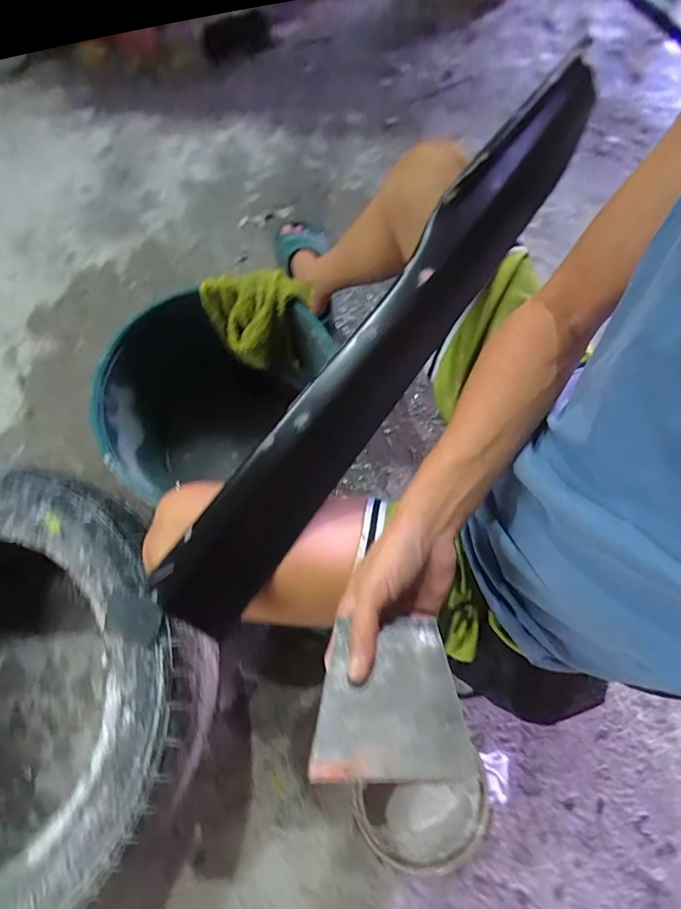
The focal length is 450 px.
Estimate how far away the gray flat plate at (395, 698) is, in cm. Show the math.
Edges: (308, 763), (476, 763)
Physical size ≈ 11.6 cm
Apparent size = 476 − 308 = 168 px
Distance from the camera = focal length × physical size ÷ apparent size = 450 × 11.6 ÷ 168 = 31.1 cm
